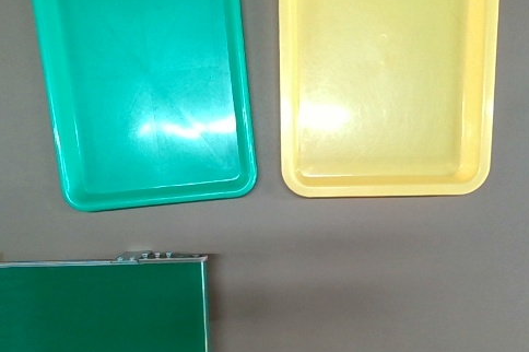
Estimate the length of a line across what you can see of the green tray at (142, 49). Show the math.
True size ≈ 25.2 cm
Edge pixels: (46, 88), (245, 68)
Apparent size = √((245 − 46)² + (88 − 68)²) = 200 px
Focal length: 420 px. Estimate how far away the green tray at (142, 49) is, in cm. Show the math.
Distance from the camera = focal length × true size ÷ apparent size = 420 × 25.2 ÷ 200 = 52.9 cm
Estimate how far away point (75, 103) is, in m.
0.55
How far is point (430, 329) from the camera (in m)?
0.59
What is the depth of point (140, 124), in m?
0.56
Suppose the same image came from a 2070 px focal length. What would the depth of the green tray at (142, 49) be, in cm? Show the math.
Distance from the camera = focal length × true size ÷ apparent size = 2070 × 25.2 ÷ 200 = 260.8 cm
